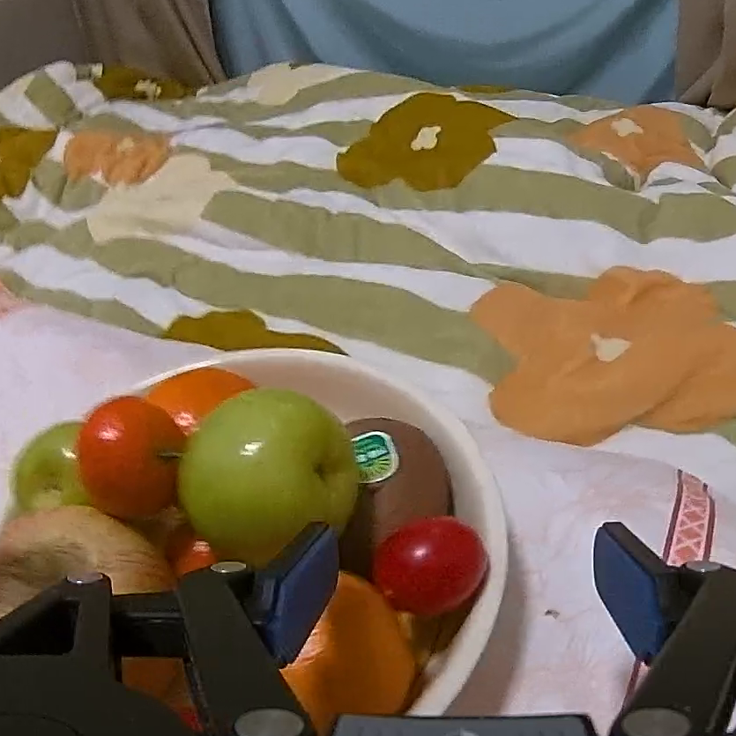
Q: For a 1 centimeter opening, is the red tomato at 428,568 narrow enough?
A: no
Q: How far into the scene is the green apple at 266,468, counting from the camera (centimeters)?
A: 17.3 centimeters
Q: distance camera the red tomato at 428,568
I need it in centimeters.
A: 18.2 centimeters
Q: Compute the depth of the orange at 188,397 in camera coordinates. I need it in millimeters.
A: 231 millimeters
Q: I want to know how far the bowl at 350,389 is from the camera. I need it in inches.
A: 10.7 inches
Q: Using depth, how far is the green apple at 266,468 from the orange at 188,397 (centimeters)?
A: 7.7 centimeters
